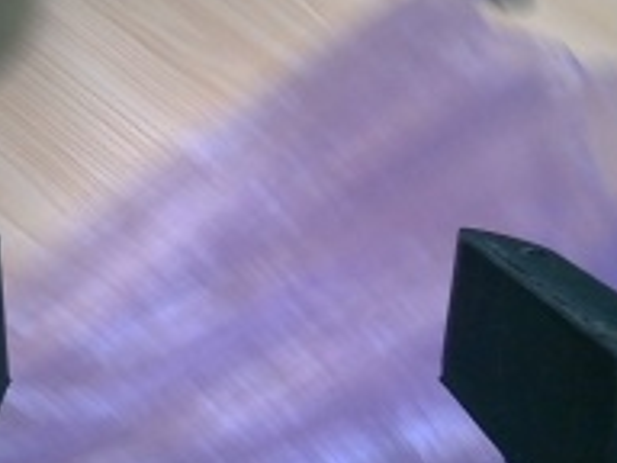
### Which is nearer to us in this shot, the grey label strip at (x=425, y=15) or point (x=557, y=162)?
No grey label strip visible

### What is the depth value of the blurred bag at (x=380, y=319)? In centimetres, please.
21.7 centimetres

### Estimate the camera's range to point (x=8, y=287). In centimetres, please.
17.6 centimetres

